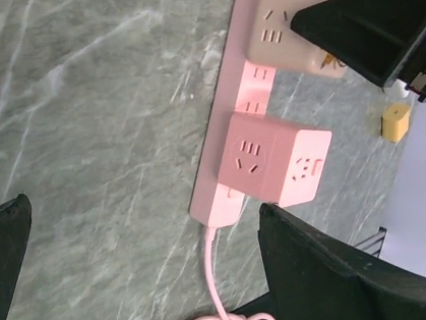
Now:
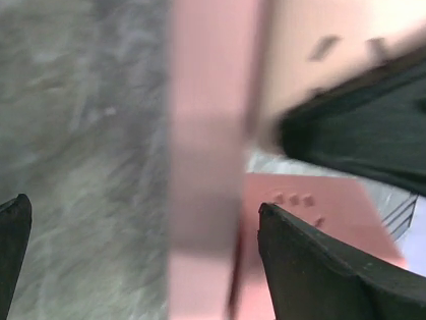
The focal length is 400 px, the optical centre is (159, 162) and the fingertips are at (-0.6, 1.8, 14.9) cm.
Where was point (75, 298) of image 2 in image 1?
[147, 216]
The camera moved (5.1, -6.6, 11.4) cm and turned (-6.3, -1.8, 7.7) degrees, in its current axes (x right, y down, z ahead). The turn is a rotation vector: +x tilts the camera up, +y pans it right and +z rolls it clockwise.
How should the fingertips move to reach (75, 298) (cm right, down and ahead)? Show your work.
Same point in image 1: (147, 216)
Lens distortion: small
Without the rotation = (147, 216) rotated by (6.3, 1.8, -7.7) degrees = (164, 172)
Parallax in y = 172 − 298 = -126 px
Pixels from centre = 172 − 162 = 10 px
Depth = (focal length × move down − pixels from centre × move ahead) / parallax = (400 × (-6.6) − 10 × 11.4) / (-126) = (-2640 − 114) / (-126) = -2754 / (-126) = 21.9 cm
Right of the camera = (x − centre x) × depth / focal length = (75 − 159) × 21.9 / 400 = -4.6 cm
Down from the camera = (y − centre y) × depth / focal length = (298 − 162) × 21.9 / 400 = 7.4 cm
From the fingertips = (right, down, depth) − fingertips = (-4.6, 7.4, 21.9) − (-0.6, 1.8, 14.9) = (-4.0, 5.6, 7.0) cm
Would the fingertips close on that exact spot? no
